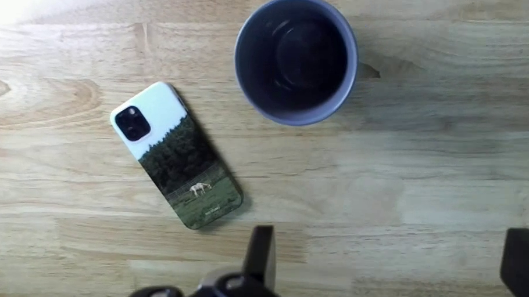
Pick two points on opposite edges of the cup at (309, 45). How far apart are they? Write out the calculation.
Real span ≈ 8.5 cm
Endpoints: (252, 105), (340, 13)
Span in pixels = √((340 − 252)² + (105 − 13)²) = 127 px
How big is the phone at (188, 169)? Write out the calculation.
Real span ≈ 15.0 cm
Endpoints: (135, 96), (222, 217)
Span in pixels = √((222 − 135)² + (217 − 96)²) = 149 px
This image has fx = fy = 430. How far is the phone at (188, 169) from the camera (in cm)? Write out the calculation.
Distance from the camera = focal length × real span ÷ span in pixels = 430 × 15.0 ÷ 149 = 43.3 cm
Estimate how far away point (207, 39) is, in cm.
40.6
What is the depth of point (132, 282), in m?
0.51
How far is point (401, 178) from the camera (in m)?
0.44
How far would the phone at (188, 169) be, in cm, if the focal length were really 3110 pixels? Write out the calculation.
Distance from the camera = focal length × real span ÷ span in pixels = 3110 × 15.0 ÷ 149 = 313.1 cm
